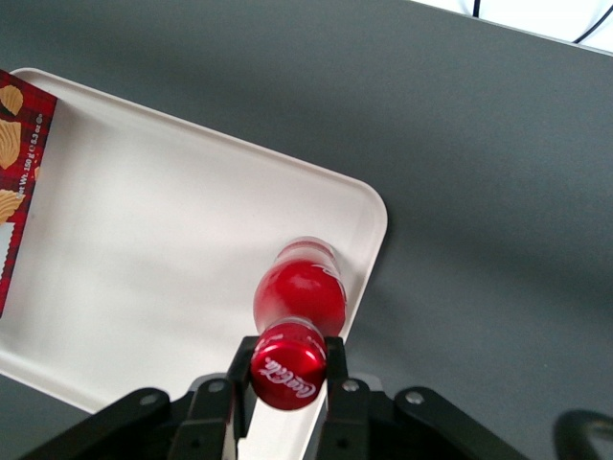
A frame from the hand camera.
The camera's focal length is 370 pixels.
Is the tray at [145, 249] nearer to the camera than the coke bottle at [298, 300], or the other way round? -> The coke bottle.
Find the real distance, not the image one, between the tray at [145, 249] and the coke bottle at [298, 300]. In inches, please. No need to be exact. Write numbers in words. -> Eight inches.
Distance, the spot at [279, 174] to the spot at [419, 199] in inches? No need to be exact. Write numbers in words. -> Five inches.
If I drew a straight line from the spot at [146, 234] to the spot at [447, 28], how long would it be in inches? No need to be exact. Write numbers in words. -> Twelve inches.
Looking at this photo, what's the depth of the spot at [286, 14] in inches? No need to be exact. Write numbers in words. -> Thirteen inches.
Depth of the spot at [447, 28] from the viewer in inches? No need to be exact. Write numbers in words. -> Twelve inches.
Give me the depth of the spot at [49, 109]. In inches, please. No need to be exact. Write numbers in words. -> Thirteen inches.
